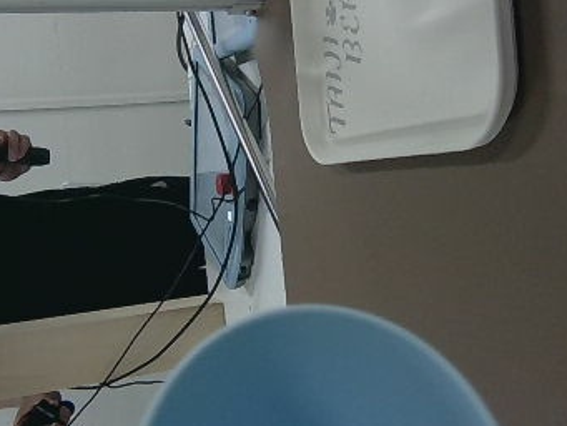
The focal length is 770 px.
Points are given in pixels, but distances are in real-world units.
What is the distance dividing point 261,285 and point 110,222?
0.621 m

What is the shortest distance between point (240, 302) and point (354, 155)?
2.276 feet

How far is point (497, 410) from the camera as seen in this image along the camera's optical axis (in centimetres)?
36.8

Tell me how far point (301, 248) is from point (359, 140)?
0.459 feet

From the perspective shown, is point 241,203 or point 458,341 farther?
point 241,203

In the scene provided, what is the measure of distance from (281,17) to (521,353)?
1.035 feet

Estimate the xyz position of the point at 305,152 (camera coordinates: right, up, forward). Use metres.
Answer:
(0.015, 0.044, 0.553)

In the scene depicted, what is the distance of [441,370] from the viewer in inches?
7.66

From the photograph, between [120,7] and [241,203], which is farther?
[241,203]

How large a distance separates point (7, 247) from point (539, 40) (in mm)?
1328

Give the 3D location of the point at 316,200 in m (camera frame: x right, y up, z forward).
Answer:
(0.023, 0.009, 0.540)

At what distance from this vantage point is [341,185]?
499mm

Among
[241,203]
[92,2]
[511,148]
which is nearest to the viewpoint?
[511,148]

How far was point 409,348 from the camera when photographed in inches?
7.64

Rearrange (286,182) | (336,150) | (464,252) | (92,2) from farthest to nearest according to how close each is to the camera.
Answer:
(286,182)
(92,2)
(336,150)
(464,252)

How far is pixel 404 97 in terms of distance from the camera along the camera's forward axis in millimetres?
410

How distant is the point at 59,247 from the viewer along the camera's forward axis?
1.494m

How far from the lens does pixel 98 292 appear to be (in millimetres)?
1488

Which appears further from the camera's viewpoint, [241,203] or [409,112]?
[241,203]

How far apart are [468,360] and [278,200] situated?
25.8 centimetres

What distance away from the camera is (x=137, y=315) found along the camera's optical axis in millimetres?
1179

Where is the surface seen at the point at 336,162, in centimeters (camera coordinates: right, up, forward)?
(3.3, 3.1, 47.4)

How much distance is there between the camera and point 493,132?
329mm
